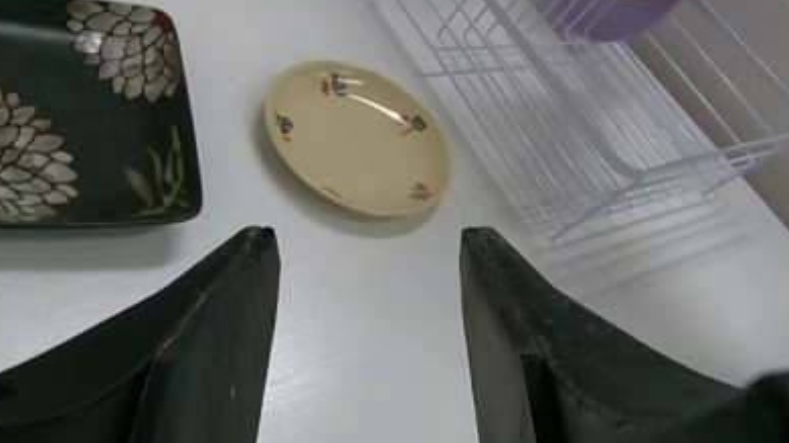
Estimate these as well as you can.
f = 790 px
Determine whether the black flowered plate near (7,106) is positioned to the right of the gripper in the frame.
No
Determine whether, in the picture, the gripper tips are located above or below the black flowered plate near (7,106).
In the picture, the gripper tips are below the black flowered plate near (7,106).
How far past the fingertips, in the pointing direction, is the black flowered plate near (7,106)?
The black flowered plate near (7,106) is 24.1 centimeters ahead.
